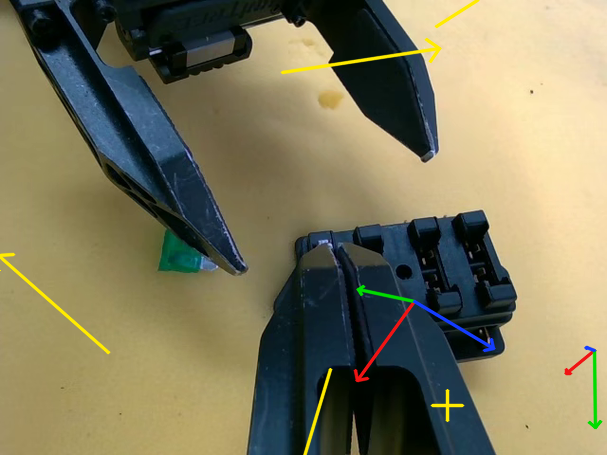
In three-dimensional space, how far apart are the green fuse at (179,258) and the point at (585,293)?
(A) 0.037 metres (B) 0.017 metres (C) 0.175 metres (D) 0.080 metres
C
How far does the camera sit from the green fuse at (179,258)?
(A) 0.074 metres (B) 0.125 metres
B
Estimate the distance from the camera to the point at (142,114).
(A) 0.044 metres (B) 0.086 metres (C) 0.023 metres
B
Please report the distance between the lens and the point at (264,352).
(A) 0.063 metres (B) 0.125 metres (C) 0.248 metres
A
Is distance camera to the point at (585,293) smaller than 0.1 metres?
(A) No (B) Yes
A
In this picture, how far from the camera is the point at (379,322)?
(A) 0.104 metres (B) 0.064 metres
B
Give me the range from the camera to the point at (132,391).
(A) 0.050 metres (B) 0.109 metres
B
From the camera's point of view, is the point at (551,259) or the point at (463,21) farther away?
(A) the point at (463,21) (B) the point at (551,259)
A
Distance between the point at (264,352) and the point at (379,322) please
0.020 metres
